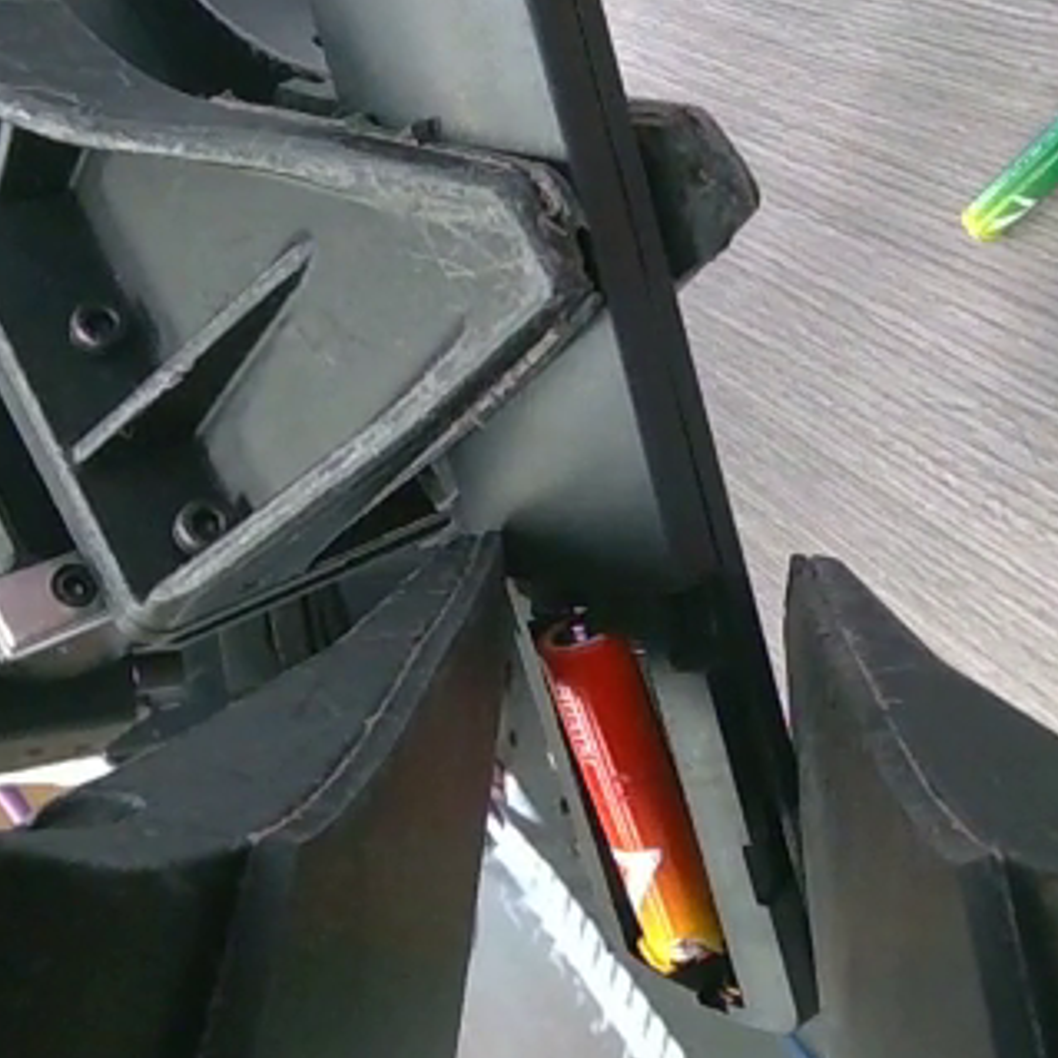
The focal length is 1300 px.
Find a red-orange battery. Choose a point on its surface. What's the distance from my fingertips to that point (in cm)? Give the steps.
Where the fingertips would meet: pixel (644, 578), depth: about 14.9 cm
Red-orange battery: pixel (592, 671), depth: about 14.1 cm
Ahead = object depth - fingertip depth = 14.1 - 14.9 = -0.8 cm
Right of the fingertips: about -0.5 cm
Down from the fingertips: about 0.9 cm
Straight-line distance = sqrt(ahead^2 + right^2 + down^2) = sqrt((-0.8)^2 + (-0.5)^2 + 0.9^2) = 1.3 cm
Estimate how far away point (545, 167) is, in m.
0.118
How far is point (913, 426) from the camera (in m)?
0.322
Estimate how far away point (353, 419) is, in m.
0.141
